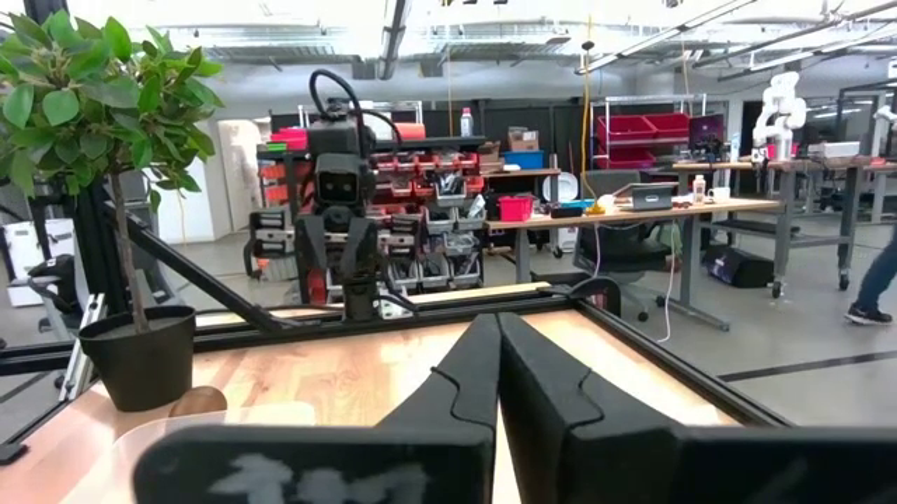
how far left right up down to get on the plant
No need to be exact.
31 centimeters to the left, 4 centimeters up.

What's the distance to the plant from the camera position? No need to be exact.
About 39 centimeters.

